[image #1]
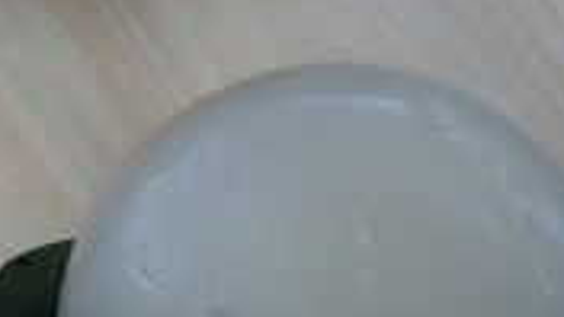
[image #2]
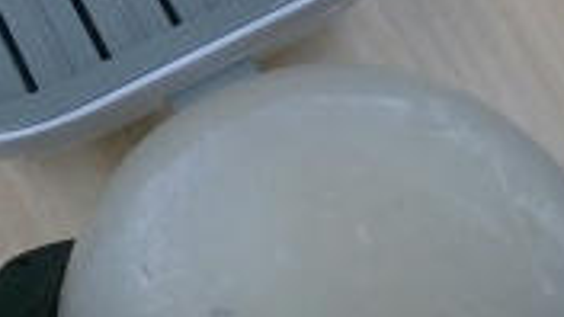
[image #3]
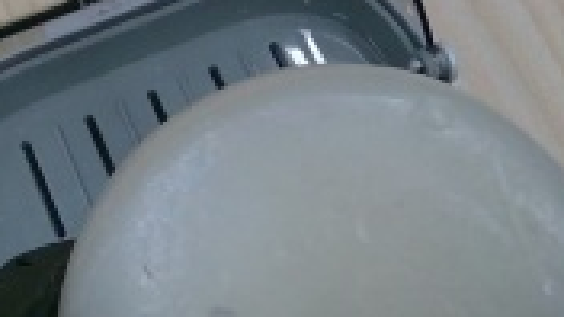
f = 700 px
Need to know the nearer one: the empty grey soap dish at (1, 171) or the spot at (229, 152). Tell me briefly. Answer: Closer: the spot at (229, 152)
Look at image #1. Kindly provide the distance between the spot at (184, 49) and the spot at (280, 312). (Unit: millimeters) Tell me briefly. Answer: It comes to 102mm.
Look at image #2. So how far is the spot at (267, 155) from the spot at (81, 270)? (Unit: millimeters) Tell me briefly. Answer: I'd say 24mm.
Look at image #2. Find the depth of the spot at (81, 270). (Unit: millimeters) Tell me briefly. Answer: Close to 75mm.
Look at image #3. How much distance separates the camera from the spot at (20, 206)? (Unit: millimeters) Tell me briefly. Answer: It's about 170mm away.
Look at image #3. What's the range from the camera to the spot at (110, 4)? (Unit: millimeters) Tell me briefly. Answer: It's about 170mm away.
